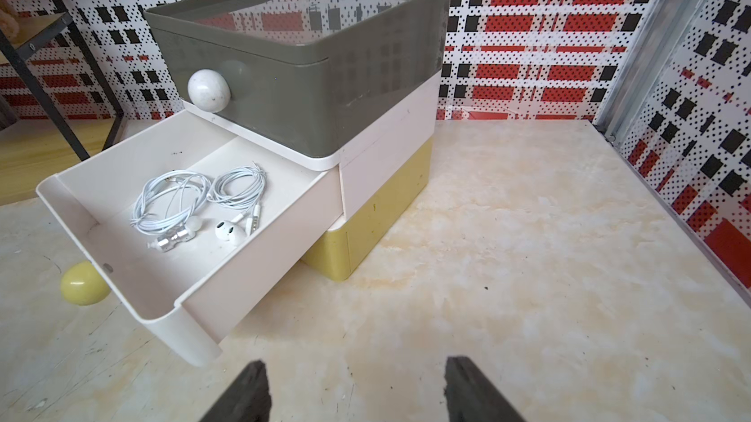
Operator: Put a dot at the midpoint of the yellow ball knob near [87, 289] and the white ball knob near [206, 85]: is the yellow ball knob near [87, 289] to the dot's left or right? Return JSON.
Robot: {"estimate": "left"}
Operator: Would pushing the yellow ball knob near [87, 289] to the left, as seen from the camera, move it toward the white ball knob near [206, 85]? Return JSON.
Robot: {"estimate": "no"}
